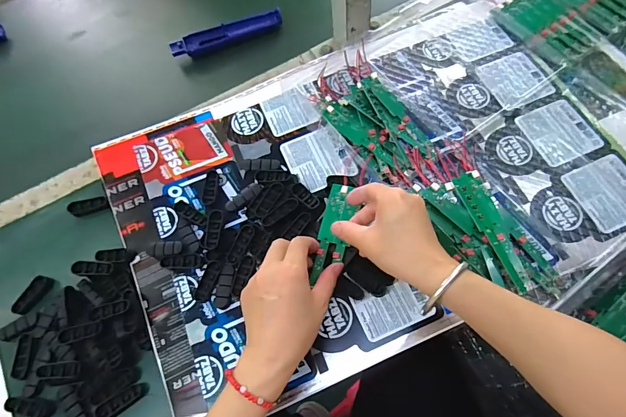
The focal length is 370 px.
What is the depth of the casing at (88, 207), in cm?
46.3
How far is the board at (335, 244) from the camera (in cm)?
41.0
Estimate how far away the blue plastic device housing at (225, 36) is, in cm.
56.7
